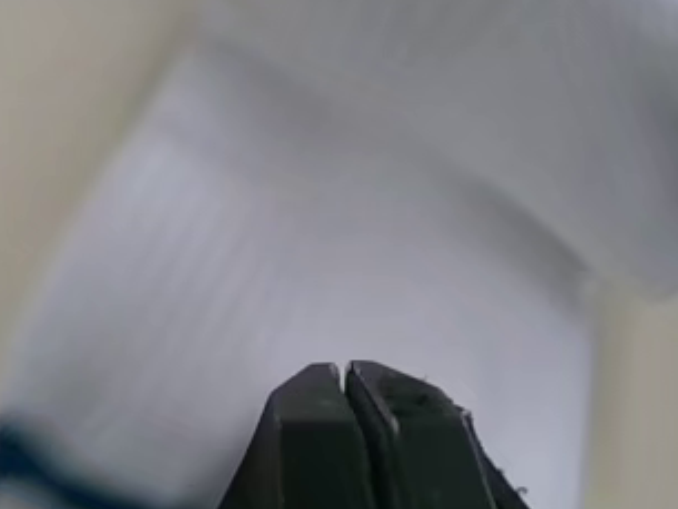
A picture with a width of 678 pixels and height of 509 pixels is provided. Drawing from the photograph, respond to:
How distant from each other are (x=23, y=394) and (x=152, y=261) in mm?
22

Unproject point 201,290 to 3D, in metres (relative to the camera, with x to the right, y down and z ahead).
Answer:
(-0.017, 0.004, 0.109)

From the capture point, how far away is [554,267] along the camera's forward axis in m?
0.126

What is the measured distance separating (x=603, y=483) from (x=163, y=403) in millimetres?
67

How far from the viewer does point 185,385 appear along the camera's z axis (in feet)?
0.334

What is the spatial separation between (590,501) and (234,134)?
0.071 meters

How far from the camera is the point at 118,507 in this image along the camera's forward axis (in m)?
0.093

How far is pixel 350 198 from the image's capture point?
119 millimetres

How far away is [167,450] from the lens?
97 millimetres

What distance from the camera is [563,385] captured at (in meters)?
0.125

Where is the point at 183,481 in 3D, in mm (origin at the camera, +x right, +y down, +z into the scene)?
(-17, 25, 95)

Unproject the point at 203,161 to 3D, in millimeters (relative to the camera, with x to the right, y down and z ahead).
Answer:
(-18, -12, 117)

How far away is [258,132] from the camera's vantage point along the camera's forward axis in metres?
0.120

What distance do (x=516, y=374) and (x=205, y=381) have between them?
0.143ft

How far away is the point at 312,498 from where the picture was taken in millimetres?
66

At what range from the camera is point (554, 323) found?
126 millimetres
